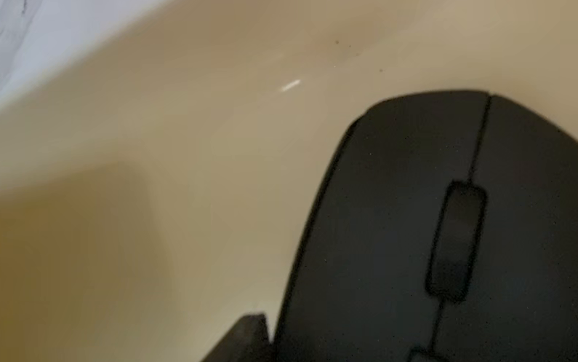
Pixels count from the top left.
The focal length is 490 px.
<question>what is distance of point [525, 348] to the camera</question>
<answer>About 0.077 metres from the camera.</answer>
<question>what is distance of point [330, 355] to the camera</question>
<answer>About 0.087 metres from the camera.</answer>
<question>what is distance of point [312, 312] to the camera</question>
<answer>About 0.089 metres from the camera.</answer>
